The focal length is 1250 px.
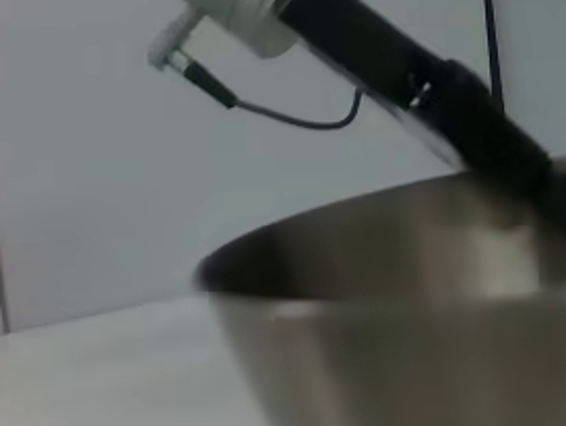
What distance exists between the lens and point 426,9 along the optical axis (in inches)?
38.26

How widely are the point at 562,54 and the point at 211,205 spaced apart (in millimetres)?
286

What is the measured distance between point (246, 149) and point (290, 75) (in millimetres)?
65

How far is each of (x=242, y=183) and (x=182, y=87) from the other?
0.083 meters

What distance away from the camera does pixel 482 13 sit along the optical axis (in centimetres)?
99.5

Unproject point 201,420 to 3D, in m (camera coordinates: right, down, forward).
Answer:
(-0.039, 0.100, 0.623)

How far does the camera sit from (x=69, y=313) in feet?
2.873

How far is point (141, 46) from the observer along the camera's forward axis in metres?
0.874

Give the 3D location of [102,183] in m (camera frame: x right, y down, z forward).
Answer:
(-0.122, -0.021, 0.873)

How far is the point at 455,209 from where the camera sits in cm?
49.4

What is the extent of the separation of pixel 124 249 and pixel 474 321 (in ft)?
1.998

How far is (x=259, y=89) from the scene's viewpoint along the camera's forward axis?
3.000ft

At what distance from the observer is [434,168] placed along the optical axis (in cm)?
98.7

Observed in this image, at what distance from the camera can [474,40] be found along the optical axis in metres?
0.995

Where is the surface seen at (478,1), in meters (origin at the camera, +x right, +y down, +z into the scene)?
(0.157, -0.171, 0.993)

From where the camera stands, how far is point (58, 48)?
850 millimetres

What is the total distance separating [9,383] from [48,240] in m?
0.151
